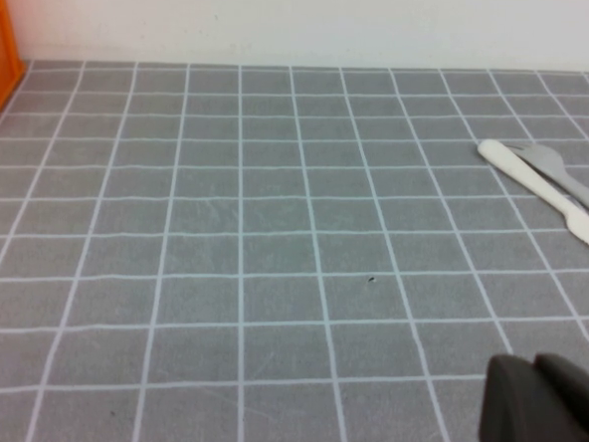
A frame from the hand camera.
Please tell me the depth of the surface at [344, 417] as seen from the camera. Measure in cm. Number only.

33.1

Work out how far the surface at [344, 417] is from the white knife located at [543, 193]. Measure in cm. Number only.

27.8

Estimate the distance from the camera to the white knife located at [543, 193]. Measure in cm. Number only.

50.1

